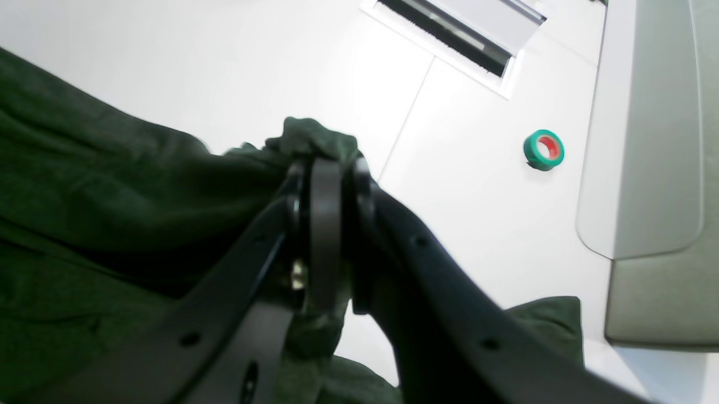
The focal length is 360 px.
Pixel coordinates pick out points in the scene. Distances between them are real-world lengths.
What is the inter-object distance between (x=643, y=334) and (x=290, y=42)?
540mm

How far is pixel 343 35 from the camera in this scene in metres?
0.481

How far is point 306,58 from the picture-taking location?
0.450 m

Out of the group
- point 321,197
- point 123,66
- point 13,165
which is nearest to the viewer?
point 321,197

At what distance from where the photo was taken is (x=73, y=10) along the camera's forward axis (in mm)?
376

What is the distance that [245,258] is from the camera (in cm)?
7.6

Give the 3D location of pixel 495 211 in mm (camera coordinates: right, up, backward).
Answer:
(170, -12, -463)

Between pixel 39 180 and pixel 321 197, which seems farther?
pixel 39 180

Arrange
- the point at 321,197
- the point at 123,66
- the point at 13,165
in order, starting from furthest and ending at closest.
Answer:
the point at 123,66 → the point at 13,165 → the point at 321,197

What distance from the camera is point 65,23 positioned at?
36.8 cm

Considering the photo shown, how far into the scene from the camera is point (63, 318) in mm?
245

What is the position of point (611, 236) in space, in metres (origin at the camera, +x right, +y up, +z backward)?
(0.345, -0.048, -0.512)

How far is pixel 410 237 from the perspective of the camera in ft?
0.267

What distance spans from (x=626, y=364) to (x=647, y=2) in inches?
25.30

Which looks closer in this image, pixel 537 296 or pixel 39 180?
pixel 39 180

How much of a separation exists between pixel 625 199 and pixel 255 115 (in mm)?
520

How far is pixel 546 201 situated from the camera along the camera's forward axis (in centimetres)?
49.5

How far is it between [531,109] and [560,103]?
0.062 m

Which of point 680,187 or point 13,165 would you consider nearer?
point 13,165

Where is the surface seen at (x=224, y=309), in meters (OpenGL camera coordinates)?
(-0.024, -0.019, -0.062)

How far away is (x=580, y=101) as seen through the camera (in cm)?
58.4

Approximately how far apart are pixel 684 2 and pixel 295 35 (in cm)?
62.4

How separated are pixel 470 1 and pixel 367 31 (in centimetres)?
16.7
